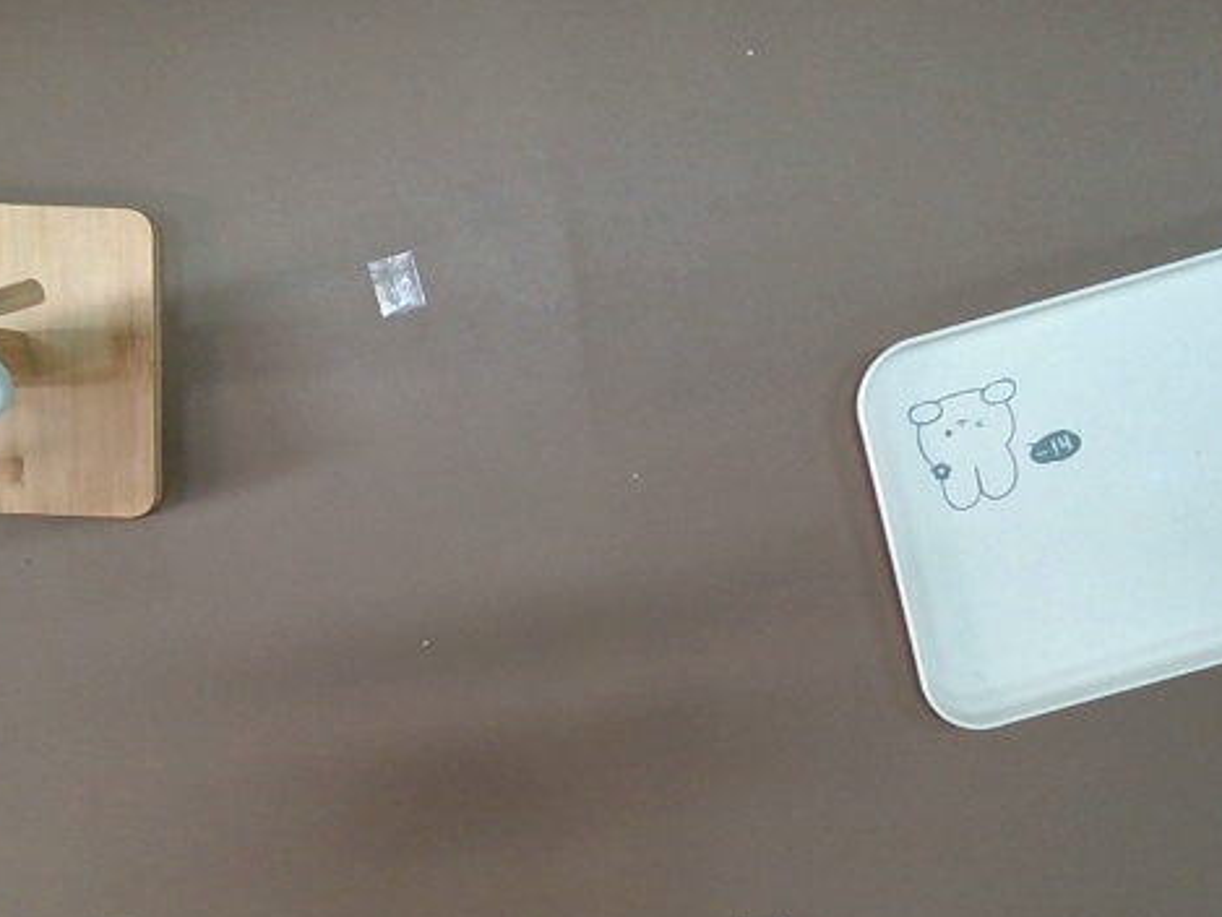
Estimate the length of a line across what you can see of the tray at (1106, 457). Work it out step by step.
True size ≈ 22.1 cm
Edges: (1082, 293), (1190, 672)
Size in the image = √((1190 − 1082)² + (672 − 293)²) = 394 px
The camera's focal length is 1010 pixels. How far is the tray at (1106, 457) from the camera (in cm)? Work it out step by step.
Distance from the camera = focal length × true size ÷ size in the image = 1010 × 22.1 ÷ 394 = 56.7 cm
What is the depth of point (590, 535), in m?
0.55
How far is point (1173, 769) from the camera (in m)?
0.57
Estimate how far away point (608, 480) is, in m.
0.55
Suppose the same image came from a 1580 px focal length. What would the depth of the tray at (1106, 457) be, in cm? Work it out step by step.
Distance from the camera = focal length × true size ÷ size in the image = 1580 × 22.1 ÷ 394 = 88.6 cm
